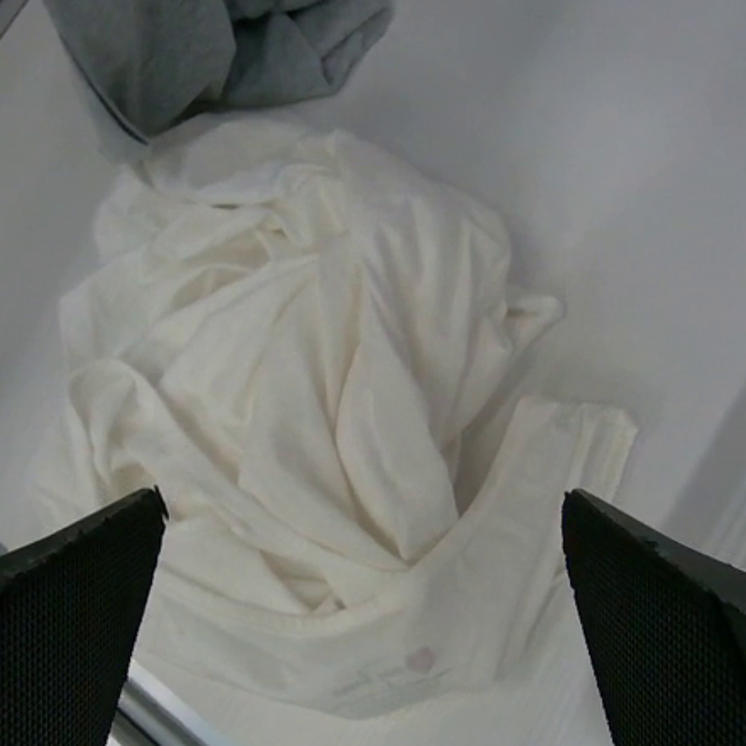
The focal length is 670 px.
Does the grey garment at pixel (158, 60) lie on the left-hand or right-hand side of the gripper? From the hand's current position, the grey garment at pixel (158, 60) is to the left.
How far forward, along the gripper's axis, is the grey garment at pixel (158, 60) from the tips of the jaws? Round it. Only counting the approach direction, the grey garment at pixel (158, 60) is forward of the fingertip plane by 33cm.
